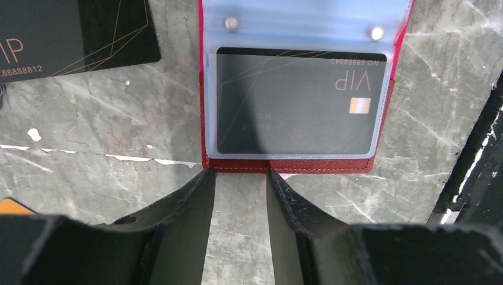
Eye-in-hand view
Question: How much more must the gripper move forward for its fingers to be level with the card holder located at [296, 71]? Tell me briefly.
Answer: About 2.7cm along the axis.

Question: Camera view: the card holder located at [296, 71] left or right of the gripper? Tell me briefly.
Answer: Right for the card holder located at [296, 71].

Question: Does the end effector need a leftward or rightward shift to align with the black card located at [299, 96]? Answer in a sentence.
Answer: Pretty sure it's right.

